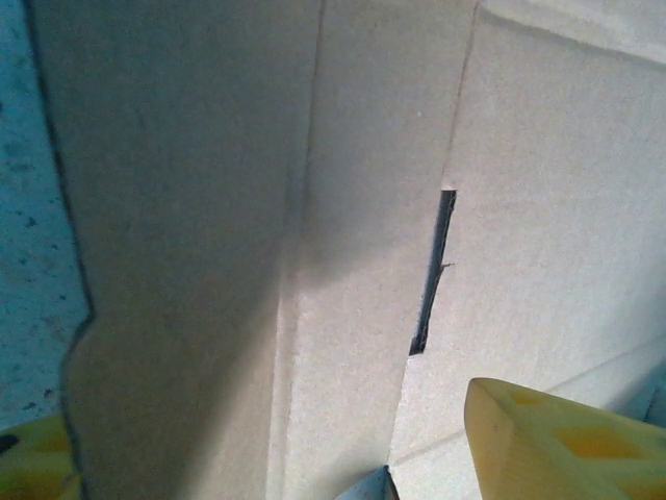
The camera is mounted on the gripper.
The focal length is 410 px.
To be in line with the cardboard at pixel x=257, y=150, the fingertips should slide 1.9 cm to the left.
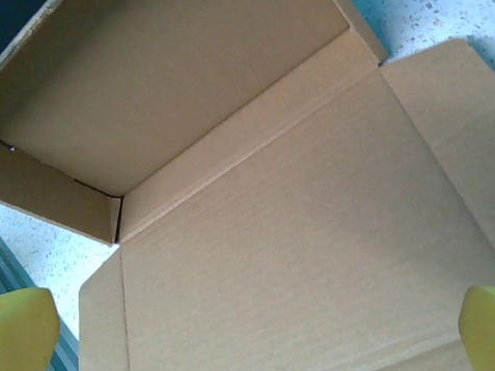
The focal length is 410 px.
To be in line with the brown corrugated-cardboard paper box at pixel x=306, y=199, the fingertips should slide 3.4 cm to the right.
